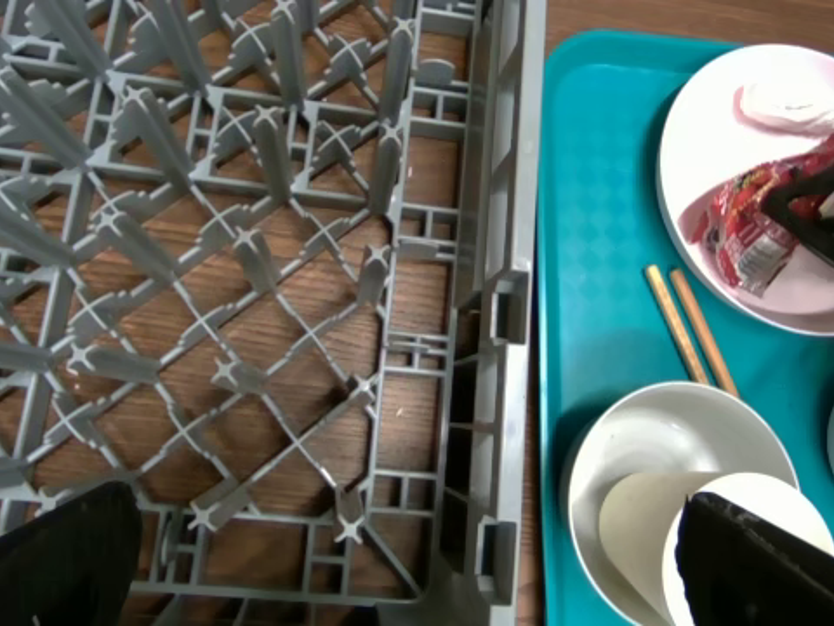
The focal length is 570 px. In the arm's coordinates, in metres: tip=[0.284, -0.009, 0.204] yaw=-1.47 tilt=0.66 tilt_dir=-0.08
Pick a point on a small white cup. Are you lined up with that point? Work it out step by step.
Small white cup: pixel (645, 520)
Going straight down, the gripper lands at: (354, 452)
Error right in the image ≈ 0.129 m
Error up in the image ≈ -0.027 m
Image right, in the arm's axes = (cos(yaw), sin(yaw)) = (cos(-1.47), sin(-1.47)) = (0.101, -0.995)
Image up, in the arm's axes = (-sin(yaw), cos(yaw)) = (0.995, 0.101)
Move = error right * image right + error up * image up = 0.129 * (0.101, -0.995) + (-0.027) * (0.995, 0.101) = (-0.014, -0.131) m
New position = tip + move = (0.284, -0.009) + (-0.014, -0.131) = (0.270, -0.140) m
Length of the move = sqrt((-0.014)^2 + (-0.131)^2) = 0.132 m
Lined up (within 0.02 m)? 0.132 >= 0.02, so no
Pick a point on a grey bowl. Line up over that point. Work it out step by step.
Grey bowl: pixel (617, 470)
Going straight down, the gripper lands at: (354, 452)
Error right in the image ≈ 0.146 m
Error up in the image ≈ -0.009 m
Image right, in the arm's axes = (cos(yaw), sin(yaw)) = (cos(-1.47), sin(-1.47)) = (0.101, -0.995)
Image up, in the arm's axes = (-sin(yaw), cos(yaw)) = (0.995, 0.101)
Move = error right * image right + error up * image up = 0.146 * (0.101, -0.995) + (-0.009) * (0.995, 0.101) = (0.006, -0.146) m
New position = tip + move = (0.284, -0.009) + (0.006, -0.146) = (0.290, -0.155) m
Length of the move = sqrt(0.006^2 + (-0.146)^2) = 0.146 m
Lined up before the move (within 0.02 m)? 0.146 >= 0.02, so no
